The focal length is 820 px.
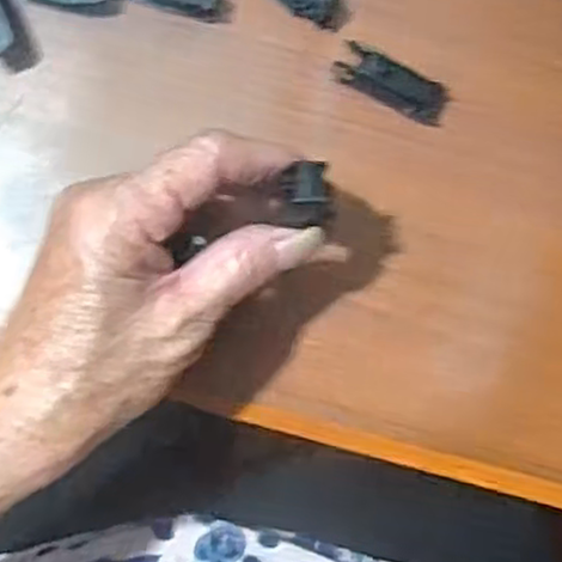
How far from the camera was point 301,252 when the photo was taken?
0.28 meters

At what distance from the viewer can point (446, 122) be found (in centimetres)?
35.4

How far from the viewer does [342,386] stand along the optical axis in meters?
0.34

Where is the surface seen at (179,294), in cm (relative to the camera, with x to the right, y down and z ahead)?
(-3.2, 0.3, 26.7)

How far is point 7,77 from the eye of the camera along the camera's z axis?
0.34 meters

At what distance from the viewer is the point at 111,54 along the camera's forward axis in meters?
0.34

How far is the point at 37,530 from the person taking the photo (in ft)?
1.74

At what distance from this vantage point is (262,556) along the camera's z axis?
44.1cm

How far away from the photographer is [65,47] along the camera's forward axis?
0.34m

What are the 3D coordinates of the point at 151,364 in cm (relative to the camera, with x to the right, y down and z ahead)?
(-4.0, 2.4, 26.3)

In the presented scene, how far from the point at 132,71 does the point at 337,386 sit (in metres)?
0.16

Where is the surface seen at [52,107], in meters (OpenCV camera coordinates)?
(-0.097, -0.074, 0.344)

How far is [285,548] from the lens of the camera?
1.455 ft
